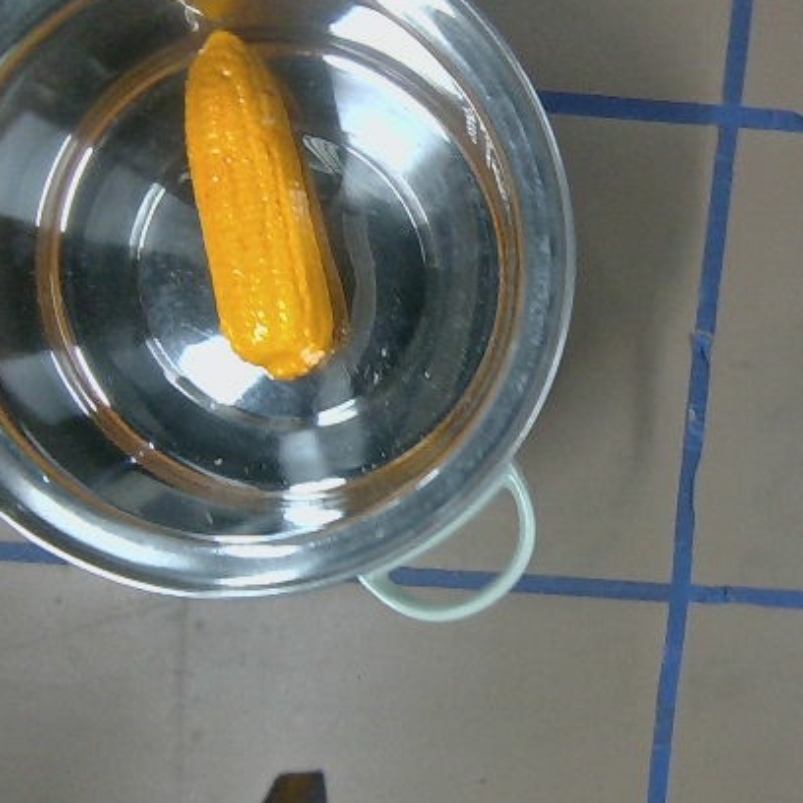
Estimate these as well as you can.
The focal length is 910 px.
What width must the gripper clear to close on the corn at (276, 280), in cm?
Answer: 4.4 centimetres
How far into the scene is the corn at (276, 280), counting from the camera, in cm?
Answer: 35.0 centimetres
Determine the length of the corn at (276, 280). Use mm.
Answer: 136 millimetres
